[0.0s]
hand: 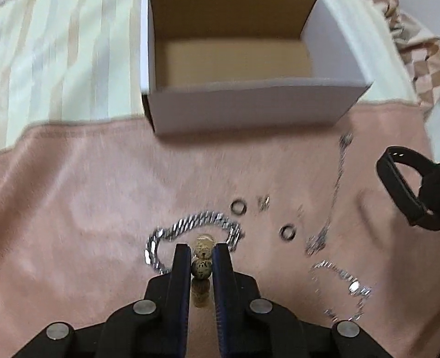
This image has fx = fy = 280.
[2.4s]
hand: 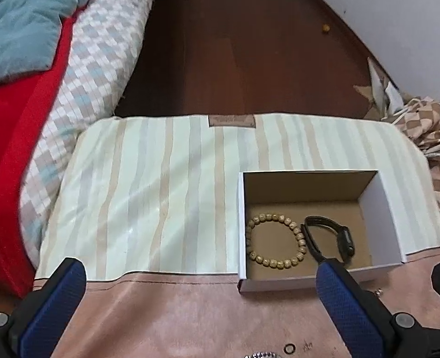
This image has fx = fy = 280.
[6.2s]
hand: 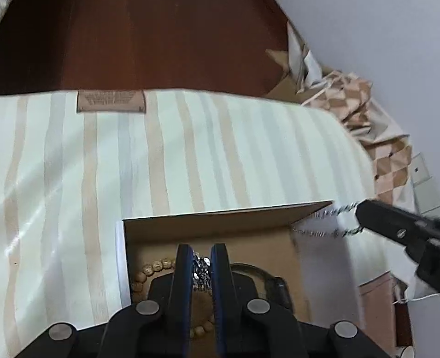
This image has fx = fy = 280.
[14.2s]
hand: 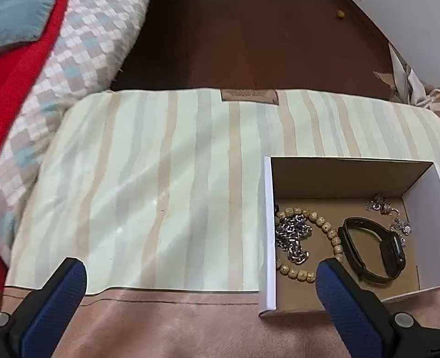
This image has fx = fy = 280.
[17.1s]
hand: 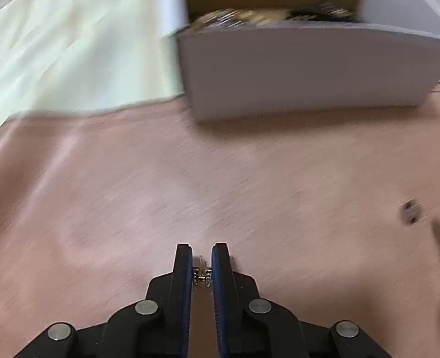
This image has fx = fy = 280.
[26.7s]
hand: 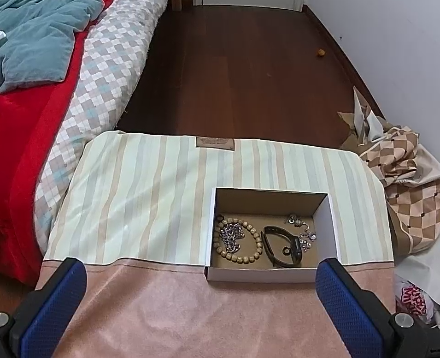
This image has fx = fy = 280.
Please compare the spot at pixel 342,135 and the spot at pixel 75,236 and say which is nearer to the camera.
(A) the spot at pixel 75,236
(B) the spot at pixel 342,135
(A)
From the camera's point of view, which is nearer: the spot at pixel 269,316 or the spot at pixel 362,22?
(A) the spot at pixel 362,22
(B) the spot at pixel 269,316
(B)
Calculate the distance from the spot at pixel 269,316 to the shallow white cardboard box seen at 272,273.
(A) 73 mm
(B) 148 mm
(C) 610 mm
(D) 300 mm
(A)
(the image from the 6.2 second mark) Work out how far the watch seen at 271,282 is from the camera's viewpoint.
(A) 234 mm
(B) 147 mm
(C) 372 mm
(A)
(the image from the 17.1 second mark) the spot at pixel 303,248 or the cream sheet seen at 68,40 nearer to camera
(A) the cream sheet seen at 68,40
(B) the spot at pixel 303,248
(B)
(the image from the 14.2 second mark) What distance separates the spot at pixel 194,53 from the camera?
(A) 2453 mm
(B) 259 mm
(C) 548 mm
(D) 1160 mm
(D)
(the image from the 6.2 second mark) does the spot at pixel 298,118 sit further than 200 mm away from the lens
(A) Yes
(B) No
(A)
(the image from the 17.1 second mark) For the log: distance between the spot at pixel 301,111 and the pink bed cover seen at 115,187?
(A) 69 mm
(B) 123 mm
(B)
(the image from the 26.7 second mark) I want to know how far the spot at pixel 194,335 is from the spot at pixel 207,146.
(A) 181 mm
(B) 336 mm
(B)
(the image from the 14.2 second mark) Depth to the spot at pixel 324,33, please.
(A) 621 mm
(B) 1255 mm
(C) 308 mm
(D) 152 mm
(B)
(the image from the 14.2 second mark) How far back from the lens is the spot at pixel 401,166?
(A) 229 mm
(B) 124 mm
(A)
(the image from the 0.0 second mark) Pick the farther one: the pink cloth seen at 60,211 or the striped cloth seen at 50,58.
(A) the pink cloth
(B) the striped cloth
(B)
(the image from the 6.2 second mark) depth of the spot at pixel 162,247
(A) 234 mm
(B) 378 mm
(A)
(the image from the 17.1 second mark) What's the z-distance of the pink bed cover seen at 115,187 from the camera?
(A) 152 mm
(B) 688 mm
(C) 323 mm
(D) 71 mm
(A)
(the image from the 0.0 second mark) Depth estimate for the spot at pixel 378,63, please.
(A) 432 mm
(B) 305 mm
(B)
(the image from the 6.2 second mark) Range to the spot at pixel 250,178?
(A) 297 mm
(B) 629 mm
(A)
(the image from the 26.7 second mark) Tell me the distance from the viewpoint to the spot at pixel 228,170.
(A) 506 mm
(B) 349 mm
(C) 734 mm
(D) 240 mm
(A)
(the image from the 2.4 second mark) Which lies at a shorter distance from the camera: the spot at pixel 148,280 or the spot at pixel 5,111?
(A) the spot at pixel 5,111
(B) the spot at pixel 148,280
(B)
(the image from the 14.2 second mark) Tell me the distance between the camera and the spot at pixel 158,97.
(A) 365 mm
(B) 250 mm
(A)
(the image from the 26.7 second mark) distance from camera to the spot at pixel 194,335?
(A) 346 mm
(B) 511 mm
(A)
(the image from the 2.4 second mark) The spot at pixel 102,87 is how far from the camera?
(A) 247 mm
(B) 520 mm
(B)
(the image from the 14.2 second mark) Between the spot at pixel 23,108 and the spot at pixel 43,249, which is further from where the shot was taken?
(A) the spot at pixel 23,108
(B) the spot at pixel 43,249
(A)
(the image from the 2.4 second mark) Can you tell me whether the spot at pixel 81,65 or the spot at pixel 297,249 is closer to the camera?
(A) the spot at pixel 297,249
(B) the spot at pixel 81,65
(A)
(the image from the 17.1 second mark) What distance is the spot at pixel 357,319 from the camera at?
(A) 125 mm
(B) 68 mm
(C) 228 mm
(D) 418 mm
(A)
